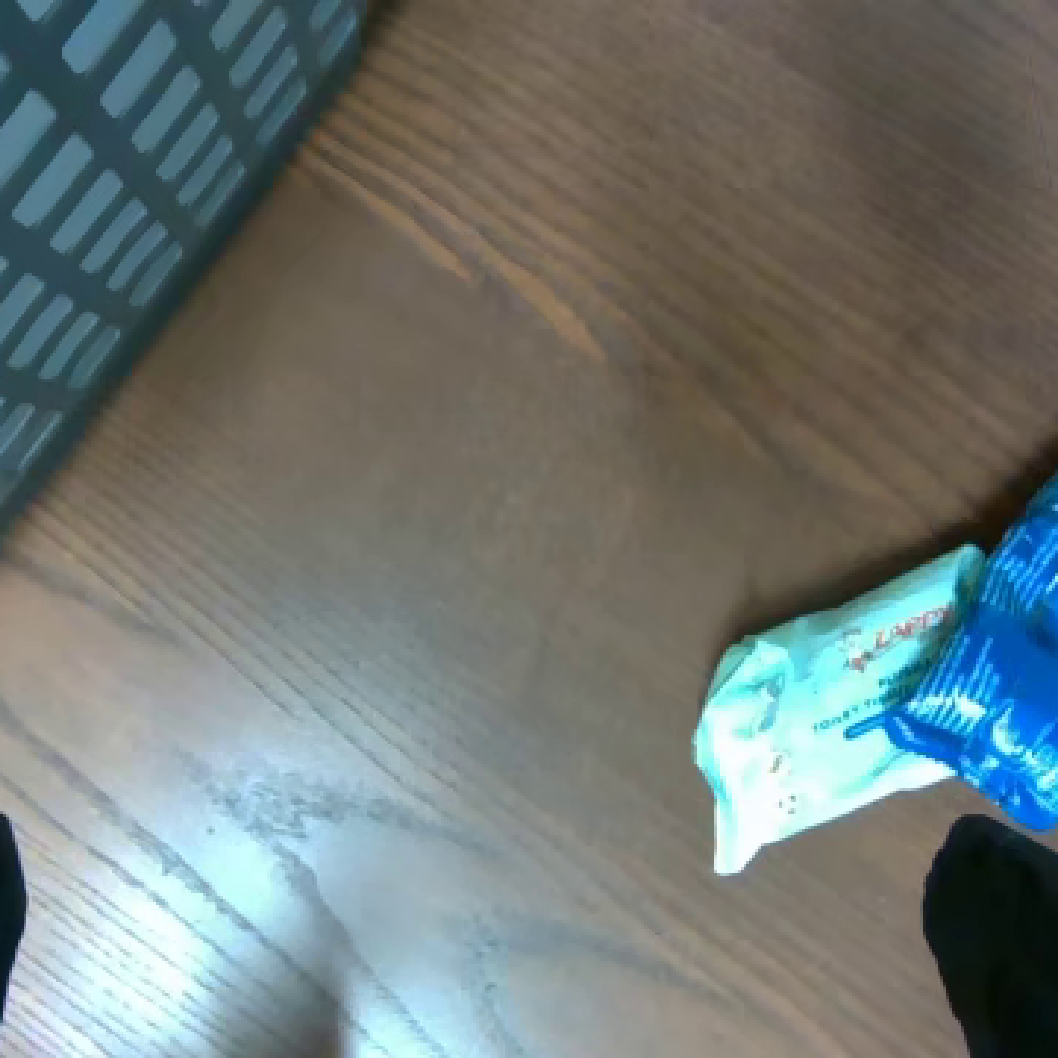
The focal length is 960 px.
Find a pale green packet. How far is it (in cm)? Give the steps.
Location: (797, 753)
Edge pixels: (808, 615), (884, 793)
Span in the image = √((884 − 808)² + (793 − 615)²) = 194 px
True span ≈ 6.5 cm
Depth = focal length × true span ÷ span in the image = 960 × 6.5 ÷ 194 = 32.2 cm
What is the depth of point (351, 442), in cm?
37.7
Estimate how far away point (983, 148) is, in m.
0.37
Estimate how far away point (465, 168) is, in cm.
38.0
